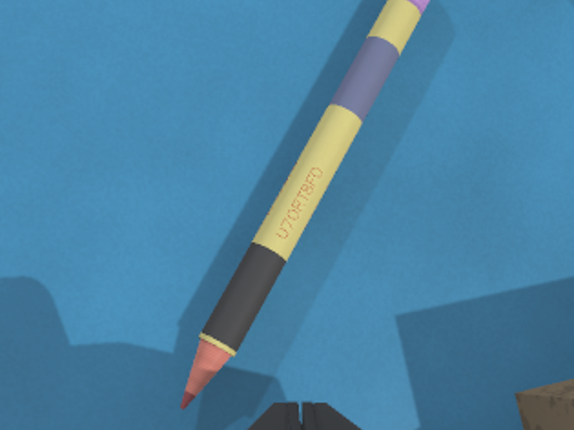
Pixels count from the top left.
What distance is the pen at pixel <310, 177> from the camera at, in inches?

6.2 inches, roughly.

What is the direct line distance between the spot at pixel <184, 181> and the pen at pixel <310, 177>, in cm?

I get 2.4 centimetres.

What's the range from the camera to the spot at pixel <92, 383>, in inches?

5.9 inches from the camera.

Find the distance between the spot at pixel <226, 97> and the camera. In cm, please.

The camera is 16.4 centimetres from the spot at pixel <226, 97>.

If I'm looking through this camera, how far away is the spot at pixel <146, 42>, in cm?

Maybe 16.2 centimetres.

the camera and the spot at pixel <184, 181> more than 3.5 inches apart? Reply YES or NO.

YES

